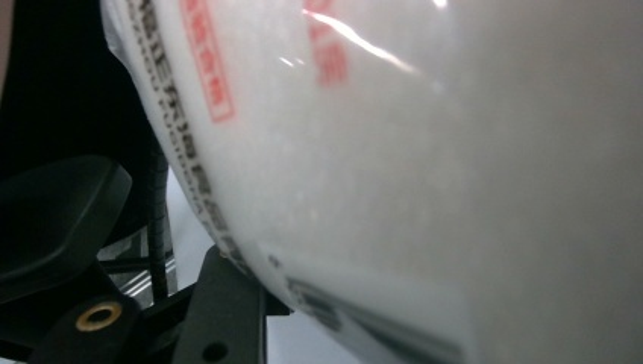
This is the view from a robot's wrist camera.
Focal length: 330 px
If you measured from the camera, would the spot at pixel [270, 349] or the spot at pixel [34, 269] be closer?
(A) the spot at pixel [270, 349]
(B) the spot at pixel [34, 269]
(B) the spot at pixel [34, 269]

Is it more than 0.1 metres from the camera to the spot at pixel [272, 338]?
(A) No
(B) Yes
(B) Yes

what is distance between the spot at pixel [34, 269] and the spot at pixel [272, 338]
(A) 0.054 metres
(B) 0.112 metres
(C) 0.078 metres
(B) 0.112 metres

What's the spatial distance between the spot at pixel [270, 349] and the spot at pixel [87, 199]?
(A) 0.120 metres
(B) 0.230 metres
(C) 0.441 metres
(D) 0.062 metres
(A) 0.120 metres

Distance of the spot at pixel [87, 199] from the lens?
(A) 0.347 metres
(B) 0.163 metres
(B) 0.163 metres

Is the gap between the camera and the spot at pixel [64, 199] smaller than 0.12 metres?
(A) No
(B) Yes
(A) No

